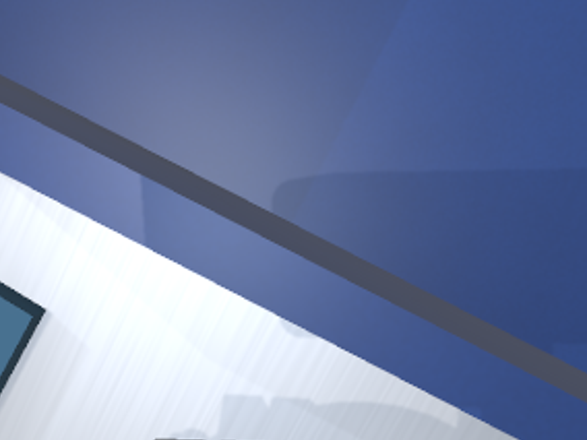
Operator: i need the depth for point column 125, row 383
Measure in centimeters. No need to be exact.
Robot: 12 centimeters
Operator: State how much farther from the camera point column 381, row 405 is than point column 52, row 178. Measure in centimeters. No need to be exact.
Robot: 6 centimeters
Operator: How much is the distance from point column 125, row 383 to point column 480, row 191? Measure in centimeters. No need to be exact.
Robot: 7 centimeters
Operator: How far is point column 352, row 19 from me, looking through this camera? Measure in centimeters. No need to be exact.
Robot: 11 centimeters
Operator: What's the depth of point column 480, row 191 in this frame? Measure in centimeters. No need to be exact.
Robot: 11 centimeters
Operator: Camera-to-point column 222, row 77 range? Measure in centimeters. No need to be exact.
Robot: 11 centimeters
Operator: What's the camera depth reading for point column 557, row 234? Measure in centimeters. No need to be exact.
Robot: 12 centimeters
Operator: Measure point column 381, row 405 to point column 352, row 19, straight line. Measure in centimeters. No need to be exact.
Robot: 7 centimeters
